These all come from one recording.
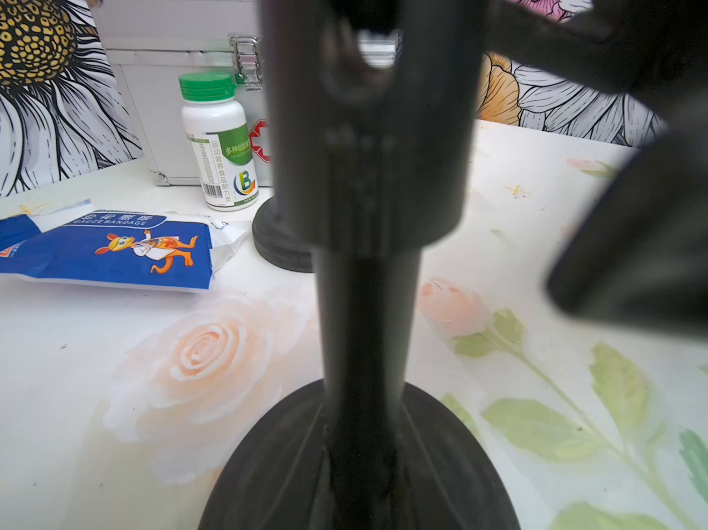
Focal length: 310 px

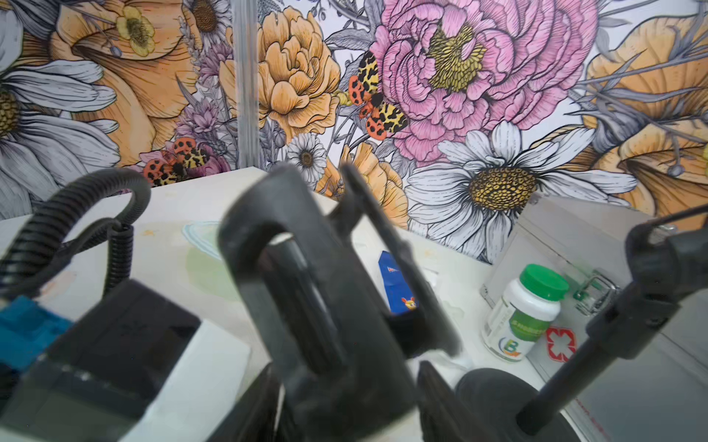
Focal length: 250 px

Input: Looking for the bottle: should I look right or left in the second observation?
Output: right
